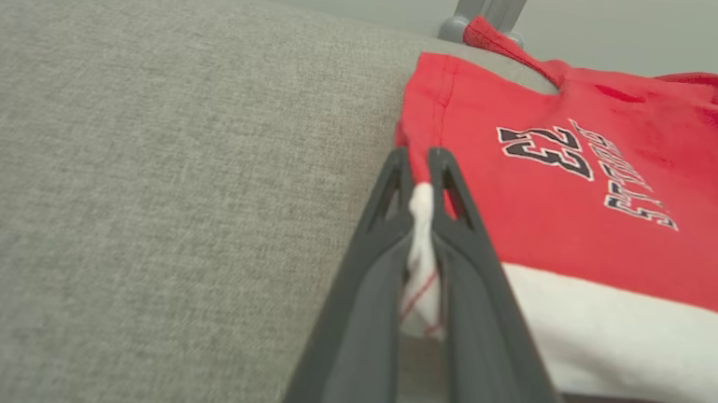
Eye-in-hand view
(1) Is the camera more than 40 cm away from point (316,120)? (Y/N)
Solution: N
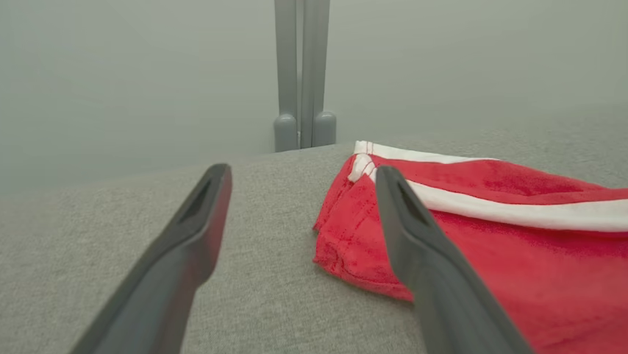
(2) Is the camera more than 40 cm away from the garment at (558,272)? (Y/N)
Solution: N
